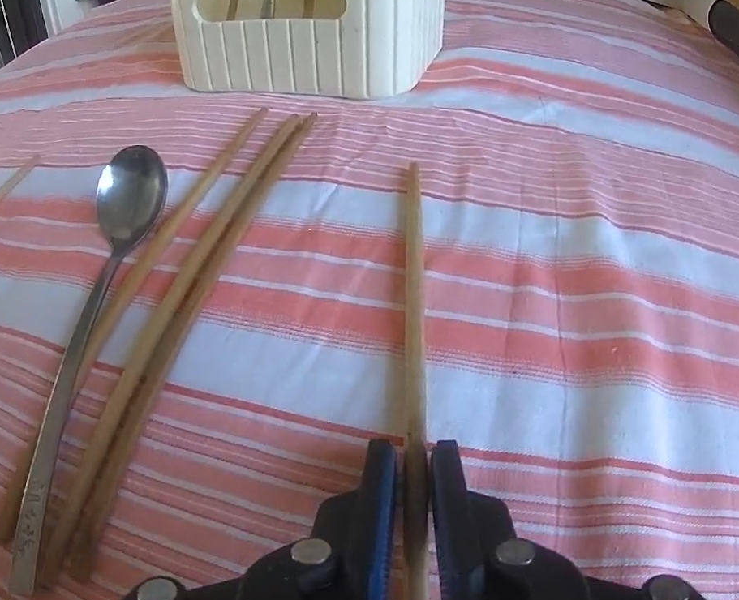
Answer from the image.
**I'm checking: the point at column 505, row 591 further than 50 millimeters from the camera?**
Yes.

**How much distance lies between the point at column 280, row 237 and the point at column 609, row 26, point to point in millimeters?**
441

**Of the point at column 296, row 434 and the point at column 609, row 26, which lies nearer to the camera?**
point at column 296, row 434

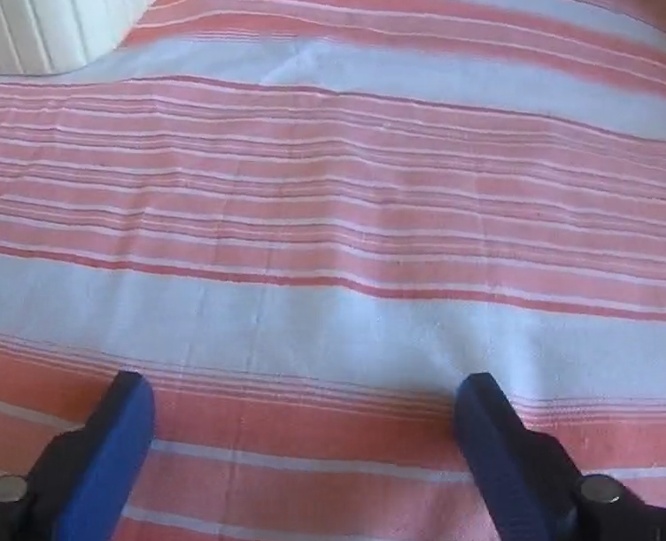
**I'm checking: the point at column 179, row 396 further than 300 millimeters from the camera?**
No.

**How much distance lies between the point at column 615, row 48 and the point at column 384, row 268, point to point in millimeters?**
178

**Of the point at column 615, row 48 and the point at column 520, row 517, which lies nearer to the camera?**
point at column 520, row 517

